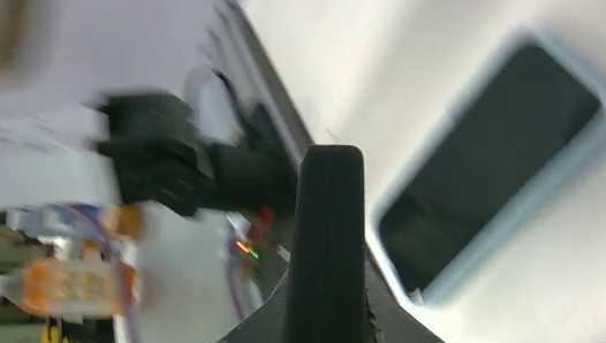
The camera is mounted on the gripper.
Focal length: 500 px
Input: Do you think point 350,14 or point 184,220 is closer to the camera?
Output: Point 350,14
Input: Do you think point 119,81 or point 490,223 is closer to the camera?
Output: Point 490,223
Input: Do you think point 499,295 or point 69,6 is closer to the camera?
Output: Point 499,295
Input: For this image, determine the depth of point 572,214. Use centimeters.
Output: 21.7cm
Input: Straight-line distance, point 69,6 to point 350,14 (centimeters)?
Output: 38.4cm
